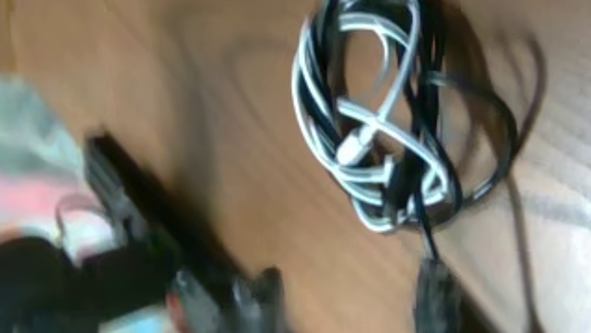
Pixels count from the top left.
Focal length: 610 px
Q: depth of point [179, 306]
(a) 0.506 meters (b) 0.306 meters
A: a
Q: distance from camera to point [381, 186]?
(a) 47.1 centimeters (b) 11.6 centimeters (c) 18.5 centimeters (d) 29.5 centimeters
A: d
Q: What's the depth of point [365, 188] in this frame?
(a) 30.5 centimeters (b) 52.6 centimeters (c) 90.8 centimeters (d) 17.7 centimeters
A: a
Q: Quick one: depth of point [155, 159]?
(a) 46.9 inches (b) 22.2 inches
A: b
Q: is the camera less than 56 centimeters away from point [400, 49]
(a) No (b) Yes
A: b
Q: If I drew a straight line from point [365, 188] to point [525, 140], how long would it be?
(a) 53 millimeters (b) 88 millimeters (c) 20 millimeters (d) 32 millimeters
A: b
